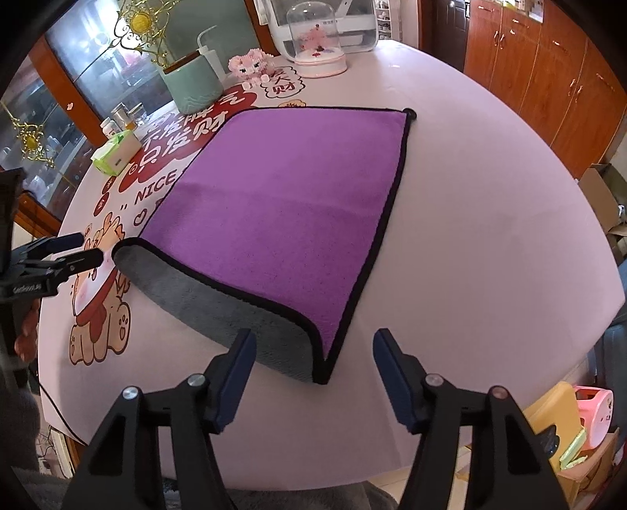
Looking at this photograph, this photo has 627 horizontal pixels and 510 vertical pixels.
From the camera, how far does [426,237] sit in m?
0.195

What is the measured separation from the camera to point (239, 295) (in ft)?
0.645

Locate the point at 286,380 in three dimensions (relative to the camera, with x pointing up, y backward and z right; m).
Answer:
(-0.086, -0.171, -0.022)

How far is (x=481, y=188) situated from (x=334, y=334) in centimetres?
21.9

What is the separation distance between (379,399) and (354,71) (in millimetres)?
535

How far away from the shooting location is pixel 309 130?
0.907ft

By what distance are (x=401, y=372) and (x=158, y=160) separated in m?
0.490

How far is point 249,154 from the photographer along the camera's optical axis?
278 millimetres

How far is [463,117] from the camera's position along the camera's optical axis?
0.257 meters

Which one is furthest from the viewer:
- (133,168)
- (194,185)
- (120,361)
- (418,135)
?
(133,168)

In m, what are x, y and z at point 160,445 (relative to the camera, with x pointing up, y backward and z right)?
(-0.182, -0.159, -0.159)

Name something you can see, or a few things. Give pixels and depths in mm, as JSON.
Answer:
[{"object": "towel", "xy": [282, 220], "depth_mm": 225}]

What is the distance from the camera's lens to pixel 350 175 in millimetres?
233

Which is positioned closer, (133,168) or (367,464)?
(367,464)

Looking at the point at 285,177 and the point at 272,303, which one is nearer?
the point at 272,303

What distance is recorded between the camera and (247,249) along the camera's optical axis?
0.717 feet

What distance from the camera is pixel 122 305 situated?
0.758 feet

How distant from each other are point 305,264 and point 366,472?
18.0 cm
